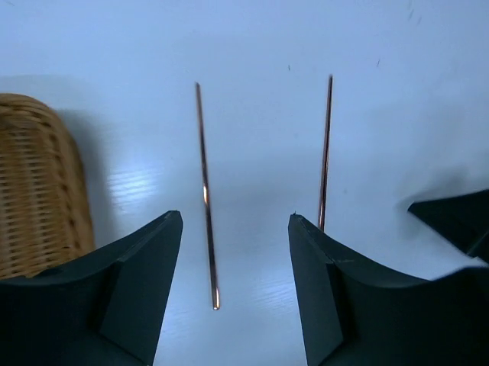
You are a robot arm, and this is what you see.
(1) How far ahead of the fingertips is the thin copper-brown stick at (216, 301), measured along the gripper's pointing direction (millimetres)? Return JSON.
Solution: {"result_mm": 19}
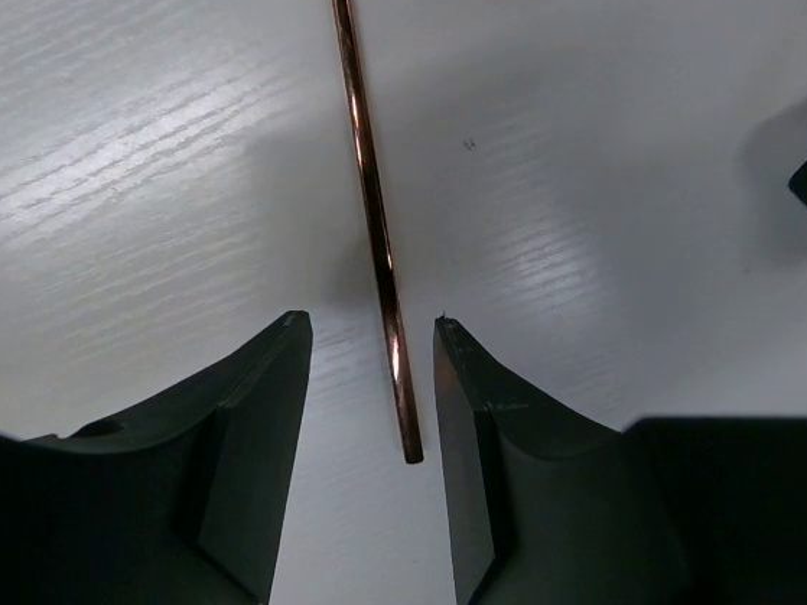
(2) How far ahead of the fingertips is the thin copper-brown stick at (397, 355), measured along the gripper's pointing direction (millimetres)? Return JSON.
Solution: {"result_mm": 9}
